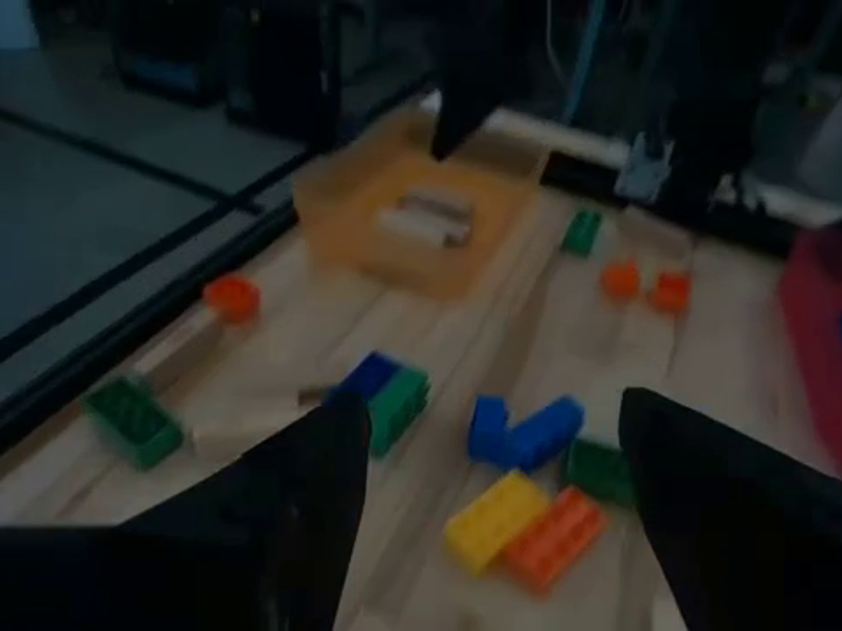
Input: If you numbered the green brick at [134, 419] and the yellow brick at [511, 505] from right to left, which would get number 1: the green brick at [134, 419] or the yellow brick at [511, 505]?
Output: The yellow brick
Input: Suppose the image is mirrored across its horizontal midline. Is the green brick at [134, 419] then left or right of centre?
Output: Left
